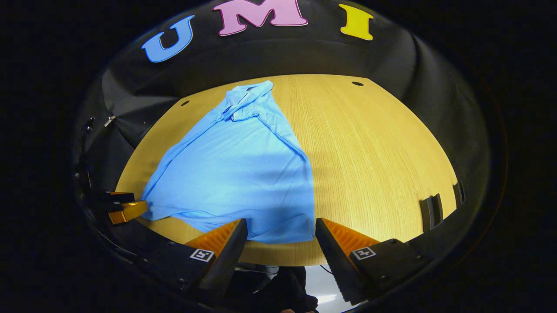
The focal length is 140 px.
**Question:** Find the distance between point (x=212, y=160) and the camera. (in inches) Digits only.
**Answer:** 10.1

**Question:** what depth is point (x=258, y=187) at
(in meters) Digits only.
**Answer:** 0.211

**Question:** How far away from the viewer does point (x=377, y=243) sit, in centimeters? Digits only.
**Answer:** 7.1

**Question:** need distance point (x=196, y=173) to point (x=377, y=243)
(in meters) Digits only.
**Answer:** 0.297

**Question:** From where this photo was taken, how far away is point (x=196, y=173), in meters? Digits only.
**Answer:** 0.239

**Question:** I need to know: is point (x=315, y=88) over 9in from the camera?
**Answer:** Yes

